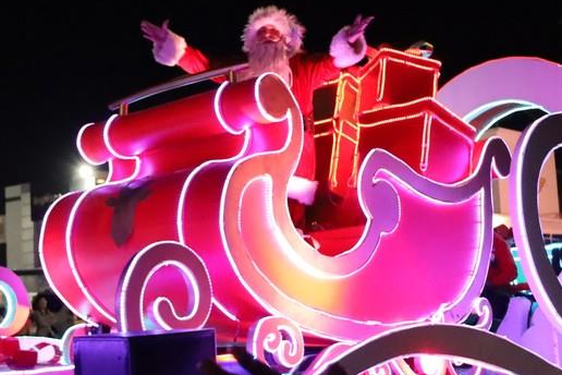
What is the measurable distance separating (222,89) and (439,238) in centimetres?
194

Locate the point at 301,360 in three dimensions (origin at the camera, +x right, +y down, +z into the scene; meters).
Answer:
(0.11, 0.98, 5.10)

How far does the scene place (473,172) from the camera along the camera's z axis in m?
6.98

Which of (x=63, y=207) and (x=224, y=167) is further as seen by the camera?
(x=63, y=207)

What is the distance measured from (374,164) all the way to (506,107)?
8.39ft

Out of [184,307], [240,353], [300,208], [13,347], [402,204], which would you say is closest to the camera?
[240,353]

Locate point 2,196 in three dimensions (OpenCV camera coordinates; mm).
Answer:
(-10037, 330, 31498)

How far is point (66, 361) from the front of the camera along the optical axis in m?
8.58

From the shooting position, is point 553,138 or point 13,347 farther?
point 13,347

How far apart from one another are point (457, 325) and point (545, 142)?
171 cm

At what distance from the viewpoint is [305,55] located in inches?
323

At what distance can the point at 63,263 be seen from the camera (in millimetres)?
6966

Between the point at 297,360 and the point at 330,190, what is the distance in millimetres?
2561

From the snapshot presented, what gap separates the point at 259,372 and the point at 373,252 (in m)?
4.96

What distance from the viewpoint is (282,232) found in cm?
578

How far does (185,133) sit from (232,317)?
4.61 feet

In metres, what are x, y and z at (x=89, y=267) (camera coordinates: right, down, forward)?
(-1.47, 0.61, 6.75)

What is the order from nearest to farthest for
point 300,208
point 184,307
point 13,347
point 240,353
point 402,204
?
point 240,353 → point 184,307 → point 402,204 → point 300,208 → point 13,347

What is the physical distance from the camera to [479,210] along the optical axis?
6.84m

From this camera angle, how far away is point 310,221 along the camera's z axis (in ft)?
25.0

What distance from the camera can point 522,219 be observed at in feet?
20.3

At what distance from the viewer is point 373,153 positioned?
19.9 feet
